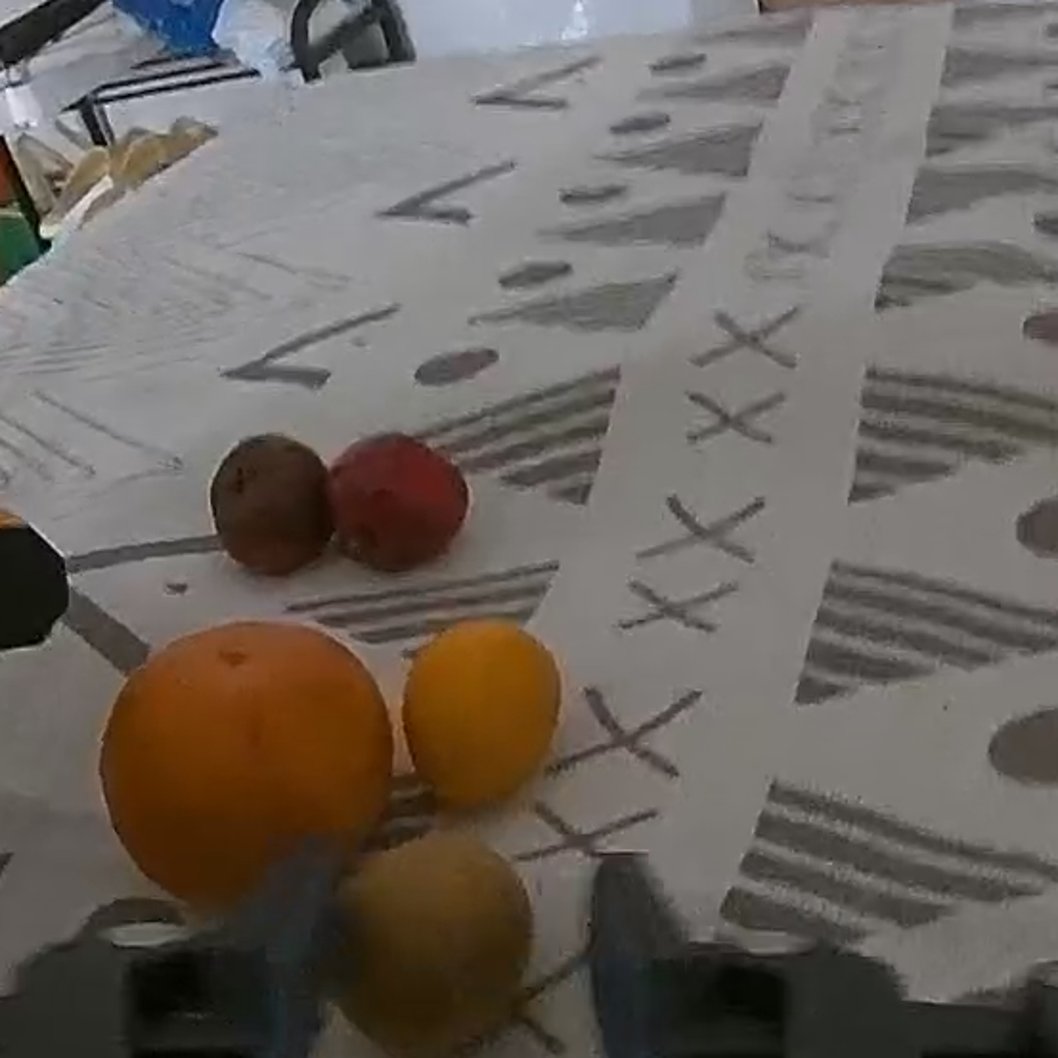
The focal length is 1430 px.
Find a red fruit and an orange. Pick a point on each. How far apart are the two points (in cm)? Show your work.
Red fruit: pixel (402, 494), depth: about 25.0 cm
Orange: pixel (243, 745), depth: about 18.5 cm
Offset across the image: about 3.9 cm
Depth offset = 25.0 - 18.5 = 6.5 cm
Straight-line distance = sqrt(offset across the image^2 + depth offset^2) = sqrt(3.9^2 + 6.5^2) = 7.6 cm
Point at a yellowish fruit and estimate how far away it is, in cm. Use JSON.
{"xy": [435, 917], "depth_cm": 13.5}
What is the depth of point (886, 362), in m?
0.254
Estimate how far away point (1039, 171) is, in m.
0.303
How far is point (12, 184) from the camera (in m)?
2.196
